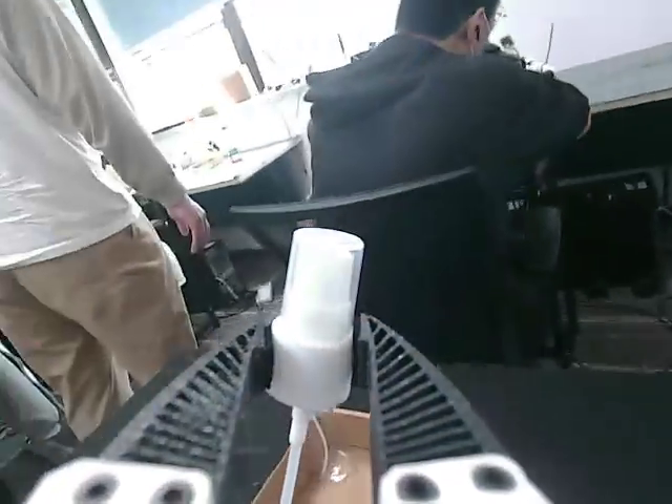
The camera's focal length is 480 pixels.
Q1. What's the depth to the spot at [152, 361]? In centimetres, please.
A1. 99.8 cm.

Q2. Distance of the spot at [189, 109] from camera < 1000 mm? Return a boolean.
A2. False

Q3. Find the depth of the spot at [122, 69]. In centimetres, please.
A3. 273.2 cm.

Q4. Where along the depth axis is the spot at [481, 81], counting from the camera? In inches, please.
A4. 26.7 in.

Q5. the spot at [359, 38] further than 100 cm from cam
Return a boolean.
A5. True

